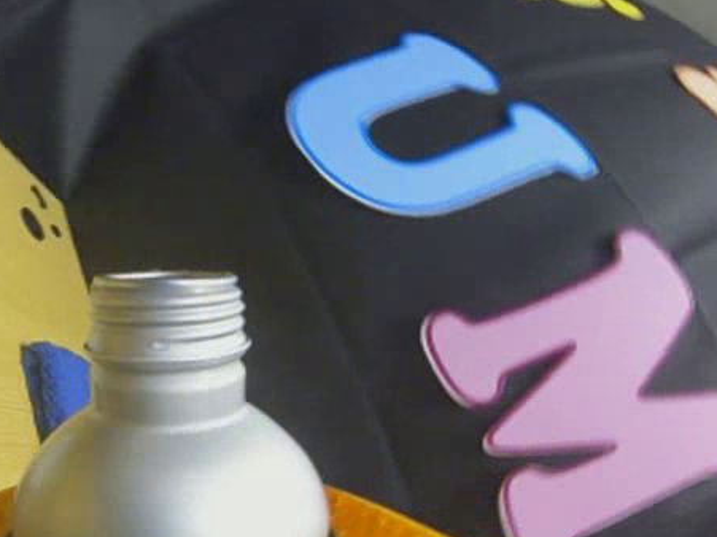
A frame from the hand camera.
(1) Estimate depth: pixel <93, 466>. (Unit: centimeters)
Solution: About 6.7 cm.
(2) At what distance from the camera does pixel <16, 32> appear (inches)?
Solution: Looks like 16.6 in.
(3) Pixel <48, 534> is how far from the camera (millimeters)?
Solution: 62 mm.
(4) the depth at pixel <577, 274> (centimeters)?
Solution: Roughly 52.1 cm from the viewpoint.
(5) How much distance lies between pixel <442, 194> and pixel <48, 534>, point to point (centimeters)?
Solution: Straight line: 53.5 cm.
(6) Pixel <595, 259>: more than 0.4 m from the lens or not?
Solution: Yes.
